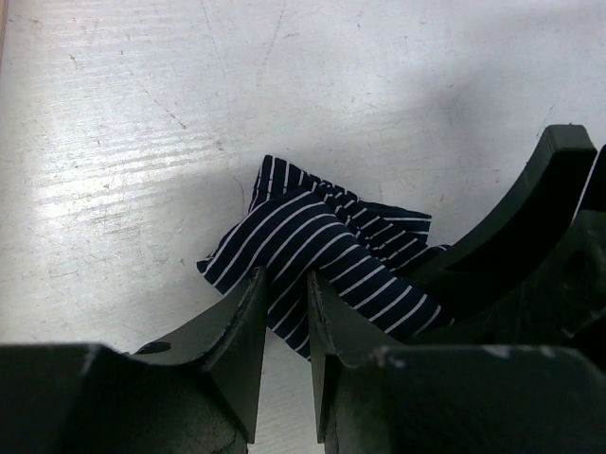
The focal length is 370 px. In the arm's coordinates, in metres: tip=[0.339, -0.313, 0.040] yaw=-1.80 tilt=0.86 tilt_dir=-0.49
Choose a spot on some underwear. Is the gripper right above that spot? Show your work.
Underwear: at (312, 232)
Going straight down, the gripper lands at: (288, 273)
Gap right in the picture ≈ 0.009 m
Gap up in the picture ≈ 0.017 m
Picture right, in the arm's axes = (cos(yaw), sin(yaw)) = (cos(-1.80), sin(-1.80)) = (-0.227, -0.974)
Picture up, in the arm's axes = (-sin(yaw), cos(yaw)) = (0.974, -0.227)
Move = gap right * picture right + gap up * picture up = 0.009 * (-0.227, -0.974) + 0.017 * (0.974, -0.227) = (0.015, -0.013) m
Target = tip + move = (0.339, -0.313) + (0.015, -0.013) = (0.354, -0.326) m
Length of the move = sqrt(0.015^2 + (-0.013)^2) = 0.01985 m
Lined up (within 0.02 m)? 0.01985 < 0.02, so yes
